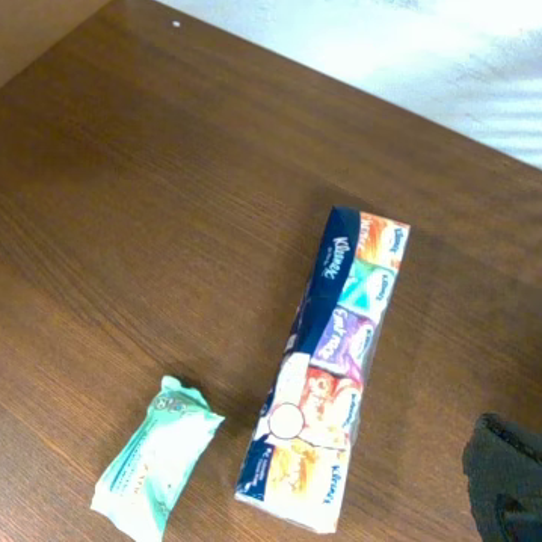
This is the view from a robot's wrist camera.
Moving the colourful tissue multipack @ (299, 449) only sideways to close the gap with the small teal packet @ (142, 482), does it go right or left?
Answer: Left.
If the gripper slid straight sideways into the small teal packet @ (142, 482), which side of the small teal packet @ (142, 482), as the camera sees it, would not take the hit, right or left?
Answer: Left.
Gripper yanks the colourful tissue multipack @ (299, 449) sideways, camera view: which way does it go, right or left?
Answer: Left.
